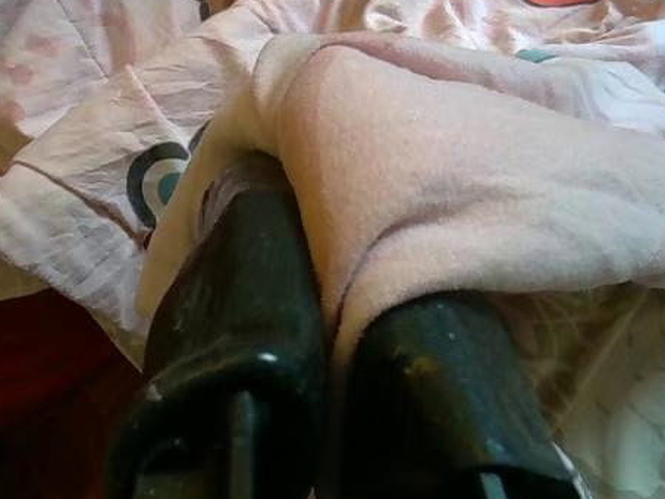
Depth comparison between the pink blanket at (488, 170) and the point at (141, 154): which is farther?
the point at (141, 154)
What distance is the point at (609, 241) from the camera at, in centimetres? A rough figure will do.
7 centimetres
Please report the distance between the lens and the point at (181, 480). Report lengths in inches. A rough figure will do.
3 inches
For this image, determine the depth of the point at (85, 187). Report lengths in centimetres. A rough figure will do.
35 centimetres
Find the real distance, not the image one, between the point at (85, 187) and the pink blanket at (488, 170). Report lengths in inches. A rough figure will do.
13 inches
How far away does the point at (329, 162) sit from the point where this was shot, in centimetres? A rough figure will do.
6 centimetres
